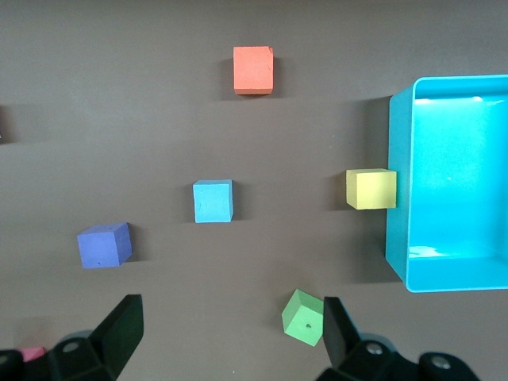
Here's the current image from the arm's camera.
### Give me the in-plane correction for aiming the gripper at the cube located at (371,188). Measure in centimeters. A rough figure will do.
Translate 20 cm right and 3 cm up.

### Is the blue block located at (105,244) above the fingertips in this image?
Yes.

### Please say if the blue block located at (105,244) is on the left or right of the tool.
Left, I think.

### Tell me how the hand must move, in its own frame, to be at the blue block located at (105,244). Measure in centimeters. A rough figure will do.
Go 23 cm left, 7 cm down and 34 cm forward.

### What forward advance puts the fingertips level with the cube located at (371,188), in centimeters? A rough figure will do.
33 cm from the fingertips.

